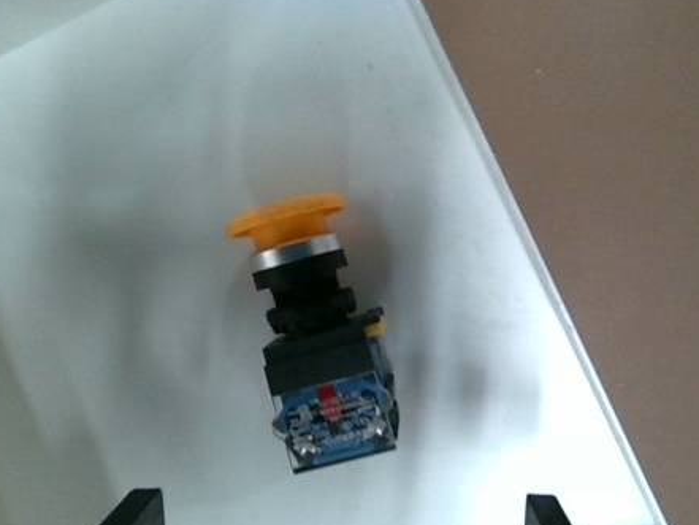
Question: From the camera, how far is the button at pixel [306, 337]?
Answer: It's 189 mm away.

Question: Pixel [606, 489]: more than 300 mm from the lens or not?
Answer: No.

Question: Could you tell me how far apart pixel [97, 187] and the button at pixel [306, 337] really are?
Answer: Looks like 101 mm.

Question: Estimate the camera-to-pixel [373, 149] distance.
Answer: Close to 216 mm.

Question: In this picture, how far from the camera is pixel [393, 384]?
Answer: Pixel [393, 384] sits about 204 mm away.

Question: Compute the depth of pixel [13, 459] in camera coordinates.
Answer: About 230 mm.

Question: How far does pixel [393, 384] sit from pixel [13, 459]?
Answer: About 145 mm.

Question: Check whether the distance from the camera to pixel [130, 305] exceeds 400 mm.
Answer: No.

